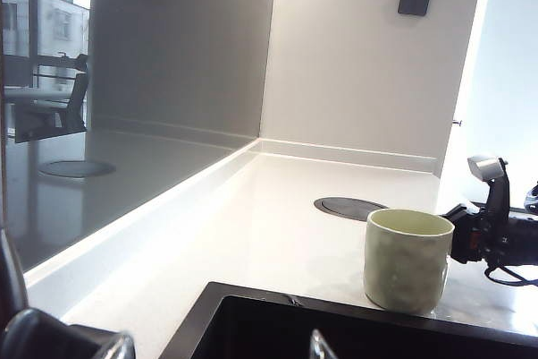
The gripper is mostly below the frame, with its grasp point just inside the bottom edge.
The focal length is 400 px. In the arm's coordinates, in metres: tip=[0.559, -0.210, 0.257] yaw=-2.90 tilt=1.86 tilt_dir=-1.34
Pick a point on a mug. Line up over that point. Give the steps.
Mug: at (407, 242)
Where the gripper would land: below the picture
Gap right in the picture ≈ 0.161 m
Gap up in the picture ≈ 0.312 m
Picture right, in the arm's axes = (cos(yaw), sin(yaw)) = (cos(-2.90), sin(-2.90)) = (-0.971, -0.239)
Picture up, in the arm's axes = (-sin(yaw), cos(yaw)) = (0.239, -0.971)
Move = gap right · picture right + gap up · picture up = 0.161 · (-0.971, -0.239) + 0.312 · (0.239, -0.971) = (-0.082, -0.341) m
Target = tip + move = (0.559, -0.210) + (-0.082, -0.341) = (0.477, -0.551) m
Distance to move = √((-0.082)² + (-0.341)²) = 0.351 m
Lined up to begin with (within 0.02 m)? 0.351 ≥ 0.02, so no
